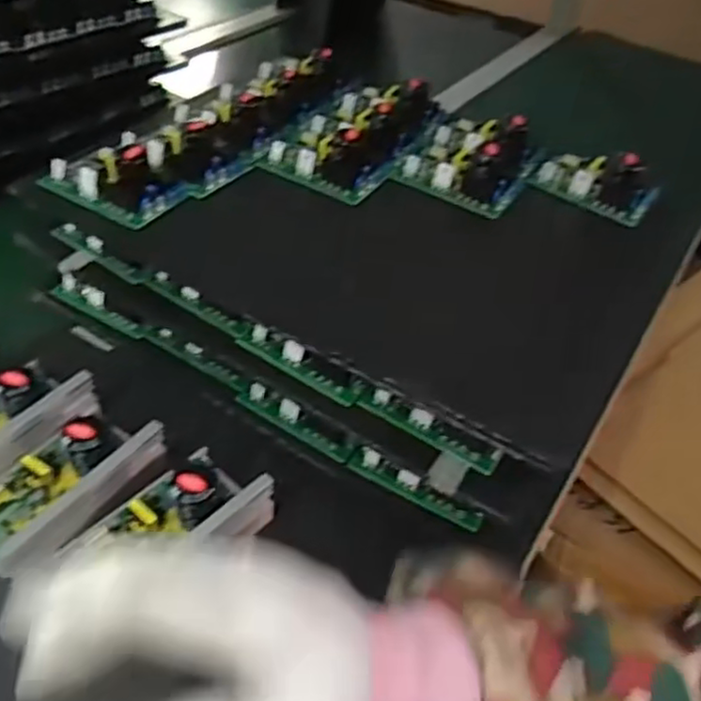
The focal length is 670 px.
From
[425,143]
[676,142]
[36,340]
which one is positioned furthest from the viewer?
[676,142]

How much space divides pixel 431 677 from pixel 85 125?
826mm

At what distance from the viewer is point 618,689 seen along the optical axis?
0.275m

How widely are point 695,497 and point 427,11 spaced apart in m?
1.247

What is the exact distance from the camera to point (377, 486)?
510 millimetres

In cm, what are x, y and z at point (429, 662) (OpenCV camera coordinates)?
(3.1, 12.1, 25.8)

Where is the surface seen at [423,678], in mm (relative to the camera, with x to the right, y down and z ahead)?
(28, 126, 256)

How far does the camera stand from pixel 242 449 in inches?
21.18

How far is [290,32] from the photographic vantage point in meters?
1.234

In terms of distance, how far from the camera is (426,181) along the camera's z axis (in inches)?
24.49

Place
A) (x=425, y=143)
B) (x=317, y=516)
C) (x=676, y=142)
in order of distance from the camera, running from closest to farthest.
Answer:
(x=317, y=516) < (x=425, y=143) < (x=676, y=142)

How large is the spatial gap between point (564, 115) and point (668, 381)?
1.522 feet

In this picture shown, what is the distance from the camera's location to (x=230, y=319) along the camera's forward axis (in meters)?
0.542

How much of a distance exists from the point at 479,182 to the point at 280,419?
0.895 feet

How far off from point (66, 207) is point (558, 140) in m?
0.723

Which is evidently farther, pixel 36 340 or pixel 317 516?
pixel 36 340

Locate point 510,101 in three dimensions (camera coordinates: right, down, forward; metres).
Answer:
(0.256, -0.399, 1.067)

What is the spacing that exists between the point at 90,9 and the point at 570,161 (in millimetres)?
593

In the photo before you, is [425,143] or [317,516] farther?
[425,143]

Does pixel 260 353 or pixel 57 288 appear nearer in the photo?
pixel 260 353

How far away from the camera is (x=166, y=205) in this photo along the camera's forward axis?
1.817 ft

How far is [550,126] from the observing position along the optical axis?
1.014 metres

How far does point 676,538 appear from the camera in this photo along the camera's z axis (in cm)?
60.3
